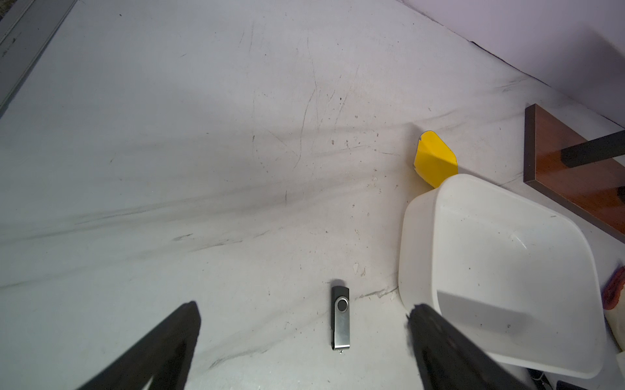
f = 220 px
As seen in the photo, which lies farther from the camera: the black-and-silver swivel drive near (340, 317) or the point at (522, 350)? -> The point at (522, 350) is further.
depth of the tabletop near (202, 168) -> The depth is 0.225 m.
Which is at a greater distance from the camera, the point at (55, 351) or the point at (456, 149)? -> The point at (456, 149) is the farther one.
